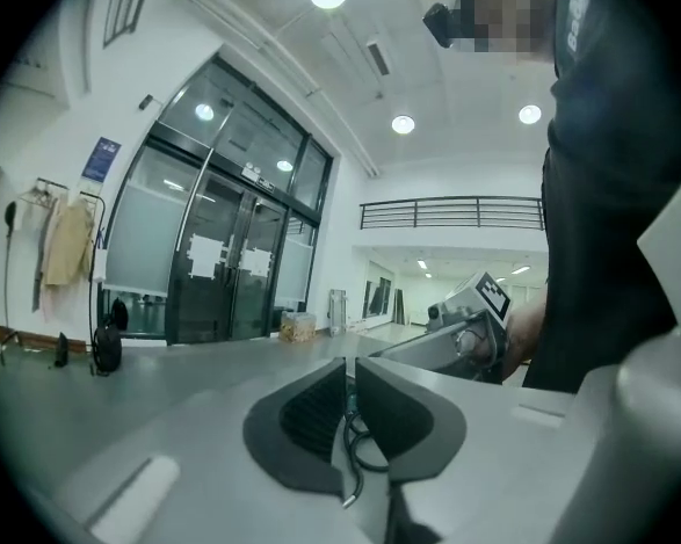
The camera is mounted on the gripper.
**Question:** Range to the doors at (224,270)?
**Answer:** The depth is 2.36 meters.

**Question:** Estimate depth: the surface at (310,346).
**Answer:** 3.01 meters from the camera.

